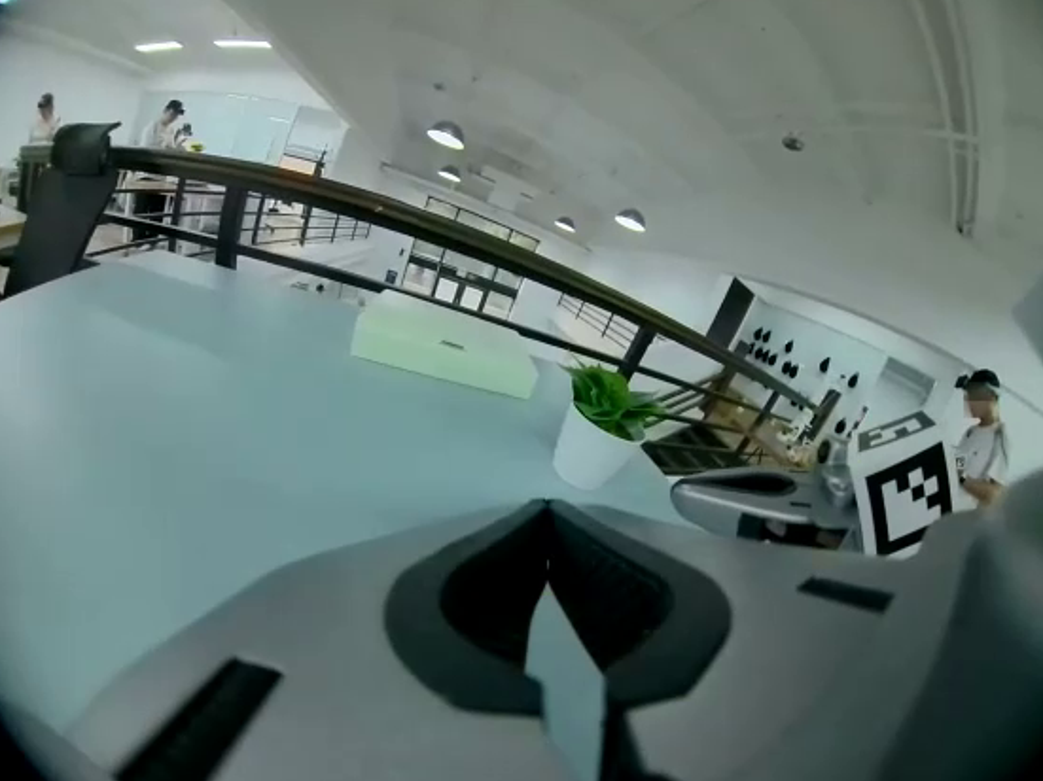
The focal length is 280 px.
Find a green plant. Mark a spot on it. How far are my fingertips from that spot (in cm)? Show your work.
Where the fingertips would meet: pixel (560, 492), depth ≈ 11.0 cm
Green plant: pixel (604, 399), depth ≈ 33.7 cm
Ahead = object depth - fingertip depth = 33.7 - 11.0 = 22.7 cm
Right of the fingertips ≈ 6.9 cm
Down from the fingertips ≈ -0.7 cm
Straight-line distance = sqrt(ahead^2 + right^2 + down^2) = sqrt(22.7^2 + 6.9^2 + (-0.7)^2) = 23.7 cm
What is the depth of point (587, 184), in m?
5.535
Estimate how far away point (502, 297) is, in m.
8.310
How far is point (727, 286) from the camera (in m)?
4.120
